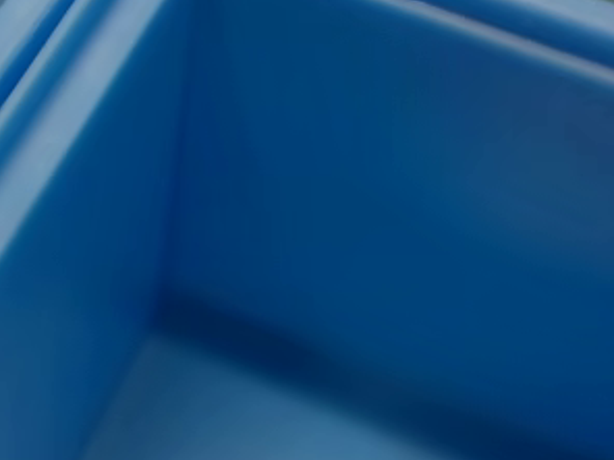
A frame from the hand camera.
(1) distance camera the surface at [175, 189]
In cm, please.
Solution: That's 27.9 centimetres.
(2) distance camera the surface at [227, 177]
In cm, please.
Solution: That's 26.9 centimetres.
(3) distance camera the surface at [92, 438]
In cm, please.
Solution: That's 29.5 centimetres.
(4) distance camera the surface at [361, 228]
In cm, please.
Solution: That's 26.5 centimetres.
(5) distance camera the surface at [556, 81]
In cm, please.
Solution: That's 21.7 centimetres.
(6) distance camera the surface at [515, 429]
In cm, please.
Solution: That's 30.0 centimetres.
